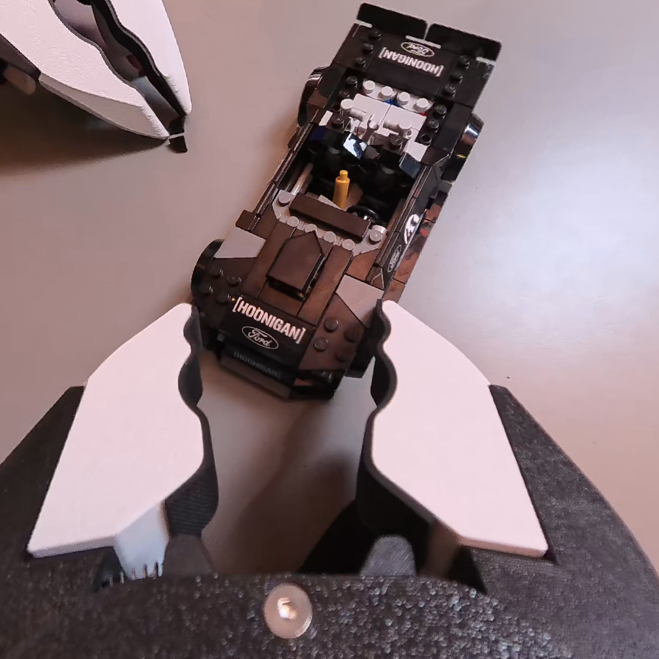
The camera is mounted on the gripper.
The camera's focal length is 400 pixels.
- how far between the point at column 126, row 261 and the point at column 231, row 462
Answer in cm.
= 10.5
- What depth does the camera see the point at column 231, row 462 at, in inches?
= 6.2
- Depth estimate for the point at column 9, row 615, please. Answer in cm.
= 4.8
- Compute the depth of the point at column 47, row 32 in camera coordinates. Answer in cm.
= 15.0
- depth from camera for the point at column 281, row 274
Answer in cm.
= 14.1
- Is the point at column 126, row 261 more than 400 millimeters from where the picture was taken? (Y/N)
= N
